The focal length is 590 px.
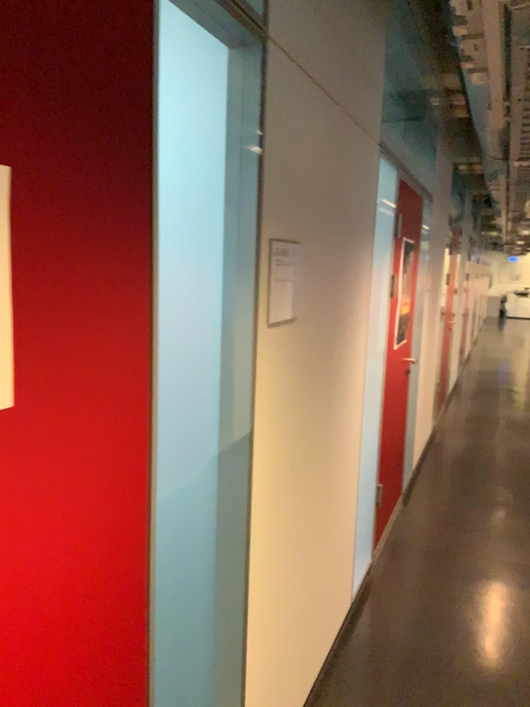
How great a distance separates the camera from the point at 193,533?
1414 mm

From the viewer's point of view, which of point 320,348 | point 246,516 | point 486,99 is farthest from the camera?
point 486,99

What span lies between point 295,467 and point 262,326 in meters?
0.58

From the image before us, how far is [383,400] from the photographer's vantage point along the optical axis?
319cm

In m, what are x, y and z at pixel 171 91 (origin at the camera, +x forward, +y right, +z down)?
(1.12, -0.17, -0.48)

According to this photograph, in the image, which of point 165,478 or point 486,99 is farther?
point 486,99

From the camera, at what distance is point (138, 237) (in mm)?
936

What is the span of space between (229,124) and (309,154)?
13.3 inches

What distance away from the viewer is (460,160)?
4.61 metres

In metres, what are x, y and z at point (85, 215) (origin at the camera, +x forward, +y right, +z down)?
(0.82, -0.25, -0.18)

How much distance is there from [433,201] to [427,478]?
218 centimetres

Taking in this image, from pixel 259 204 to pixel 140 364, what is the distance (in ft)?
1.95

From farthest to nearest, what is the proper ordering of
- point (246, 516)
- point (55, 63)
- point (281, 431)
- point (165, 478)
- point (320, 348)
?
point (320, 348) → point (281, 431) → point (246, 516) → point (165, 478) → point (55, 63)

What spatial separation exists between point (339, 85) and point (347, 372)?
1028 millimetres

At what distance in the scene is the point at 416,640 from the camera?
2646mm

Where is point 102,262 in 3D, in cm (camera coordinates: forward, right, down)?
(86, -23, -12)

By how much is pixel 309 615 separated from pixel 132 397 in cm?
146

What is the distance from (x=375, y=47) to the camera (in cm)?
223

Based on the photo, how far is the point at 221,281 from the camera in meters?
1.44

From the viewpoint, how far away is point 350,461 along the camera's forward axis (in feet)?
8.17

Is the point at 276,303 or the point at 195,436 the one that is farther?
the point at 276,303

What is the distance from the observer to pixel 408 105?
167 inches

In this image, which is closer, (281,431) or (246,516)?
(246,516)
